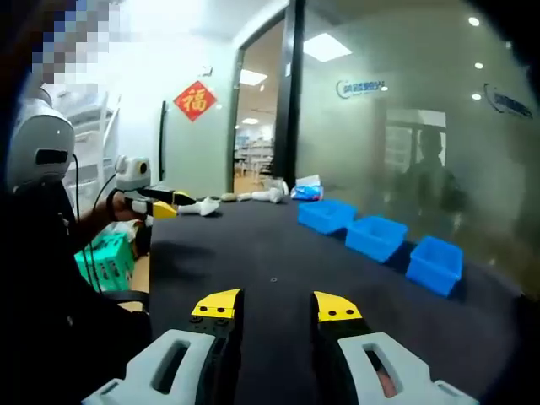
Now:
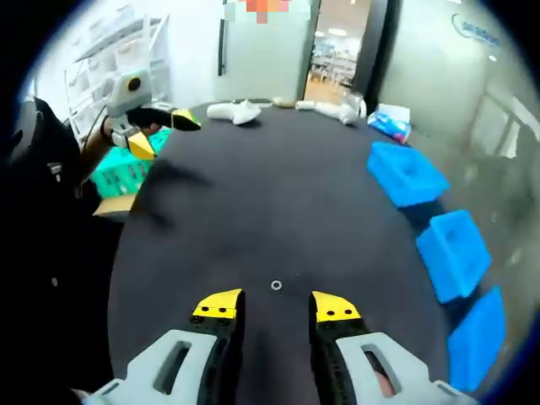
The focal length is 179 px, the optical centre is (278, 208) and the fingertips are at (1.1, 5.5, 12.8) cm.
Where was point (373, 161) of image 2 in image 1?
[301, 216]
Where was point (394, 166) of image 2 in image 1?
[318, 213]
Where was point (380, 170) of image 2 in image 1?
[308, 219]
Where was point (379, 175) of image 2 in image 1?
[307, 222]
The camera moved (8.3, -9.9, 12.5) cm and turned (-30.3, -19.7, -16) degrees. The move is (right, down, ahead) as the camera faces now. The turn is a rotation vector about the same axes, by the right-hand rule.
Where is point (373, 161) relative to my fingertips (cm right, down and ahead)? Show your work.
In image 1: (301, 216)
Lens distortion: too large to triangulate
Depth ≈ 28.8 cm
Right of the camera ≈ 17.4 cm
Down from the camera ≈ -8.5 cm
Offset = (right, down, depth) − fingertips = (17.4, -8.5, 28.8) − (1.1, 5.5, 12.8) = (16.3, -14.0, 16.0) cm
If I closed now, would that point be between the fingertips? no
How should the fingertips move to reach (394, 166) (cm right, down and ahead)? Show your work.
In image 1: (318, 213)
Lens distortion: too large to triangulate
Depth ≈ 24.2 cm
Right of the camera ≈ 18.9 cm
Down from the camera ≈ -6.8 cm
Offset = (right, down, depth) − fingertips = (18.9, -6.8, 24.2) − (1.1, 5.5, 12.8) = (17.8, -12.3, 11.4) cm
If I closed now, would that point be between the fingertips? no
